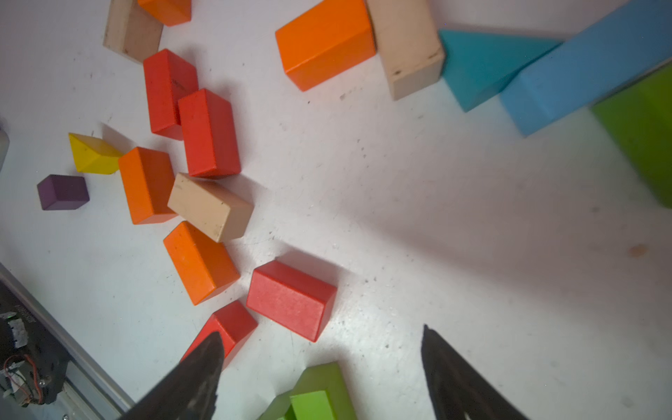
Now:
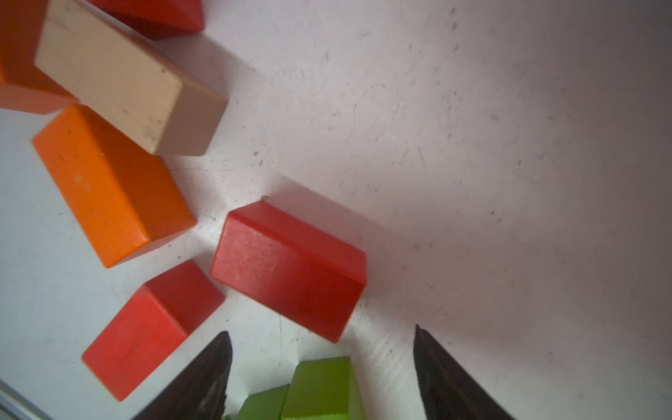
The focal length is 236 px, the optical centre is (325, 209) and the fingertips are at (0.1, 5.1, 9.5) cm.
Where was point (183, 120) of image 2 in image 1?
[231, 223]
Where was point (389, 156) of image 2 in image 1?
[342, 227]
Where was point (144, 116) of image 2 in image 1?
[214, 224]
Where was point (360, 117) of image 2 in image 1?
[323, 207]
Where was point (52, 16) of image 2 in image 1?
[175, 185]
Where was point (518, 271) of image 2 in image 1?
[432, 292]
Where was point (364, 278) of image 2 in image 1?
[335, 302]
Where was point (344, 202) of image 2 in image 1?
[321, 256]
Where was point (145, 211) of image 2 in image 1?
[214, 272]
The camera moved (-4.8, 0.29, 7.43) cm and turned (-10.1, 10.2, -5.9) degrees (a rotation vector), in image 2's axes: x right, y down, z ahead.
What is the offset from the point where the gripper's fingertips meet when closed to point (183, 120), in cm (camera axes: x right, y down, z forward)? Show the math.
Same point in image 1: (231, 223)
Lens distortion: small, but non-square pixels can throw off triangulation
Depth ≈ 9.5 cm
Right of the camera ≈ -5.7 cm
Down from the camera ≈ -3.3 cm
Offset = (right, down, depth) - fingertips = (-5.7, -3.3, 9.5) - (0.1, 5.1, 9.5) = (-5.8, -8.4, 0.0) cm
Between the fingers? no
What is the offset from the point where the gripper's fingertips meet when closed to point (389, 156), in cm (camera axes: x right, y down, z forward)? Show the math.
Same point in image 1: (342, 227)
Lens distortion: small
Corrected for the turn = (342, 227) rotated by (10.1, -10.2, 5.9) degrees = (300, 185)
Shift in x = 300 - 389 = -89 px
Pixels from centre = 300 - 325 = -25 px
Depth = (focal length * move right - pixels from centre * move ahead) / shift = (236 * (-4.8) - (-25) * 7.43) / (-89) = (-1132.8 - (-185.75)) / (-89) = -947.05 / (-89) = 10.6 cm
Right of the camera ≈ 2.9 cm
Down from the camera ≈ -2.2 cm
Offset = (right, down, depth) - fingertips = (2.9, -2.2, 10.6) - (0.1, 5.1, 9.5) = (2.8, -7.3, 1.1) cm
Between the fingers? no
